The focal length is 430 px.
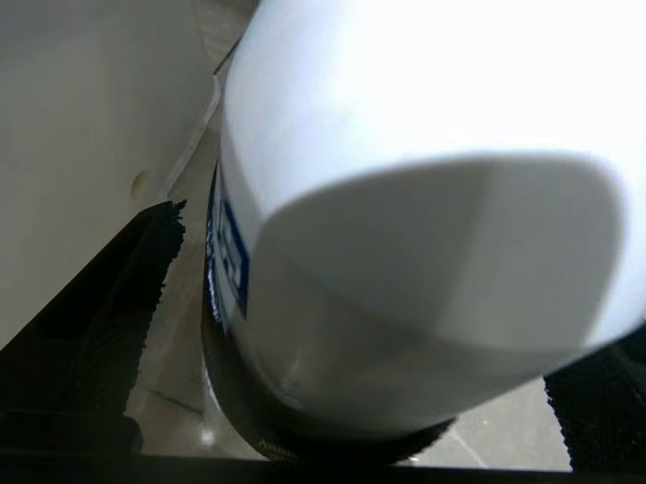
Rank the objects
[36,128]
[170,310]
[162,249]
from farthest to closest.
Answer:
[170,310] > [36,128] > [162,249]

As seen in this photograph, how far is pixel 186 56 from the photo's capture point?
0.745 ft

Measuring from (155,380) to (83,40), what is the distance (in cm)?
15.6

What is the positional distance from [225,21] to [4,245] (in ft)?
0.90

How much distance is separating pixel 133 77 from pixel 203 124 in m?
0.10

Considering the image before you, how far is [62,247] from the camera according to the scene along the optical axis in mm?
183

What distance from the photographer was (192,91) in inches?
9.76

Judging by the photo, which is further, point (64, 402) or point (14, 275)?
point (14, 275)

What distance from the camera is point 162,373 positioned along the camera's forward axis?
8.55 inches

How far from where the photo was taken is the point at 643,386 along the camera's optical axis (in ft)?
0.23

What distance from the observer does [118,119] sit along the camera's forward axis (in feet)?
0.61

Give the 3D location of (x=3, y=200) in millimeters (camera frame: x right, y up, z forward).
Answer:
(-108, 14, 141)

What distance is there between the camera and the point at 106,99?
0.565ft

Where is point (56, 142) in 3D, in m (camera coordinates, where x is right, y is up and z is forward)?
(-0.098, 0.037, 0.154)

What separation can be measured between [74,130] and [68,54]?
29 mm

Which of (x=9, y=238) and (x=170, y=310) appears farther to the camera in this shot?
(x=170, y=310)

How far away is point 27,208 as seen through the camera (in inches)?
6.07
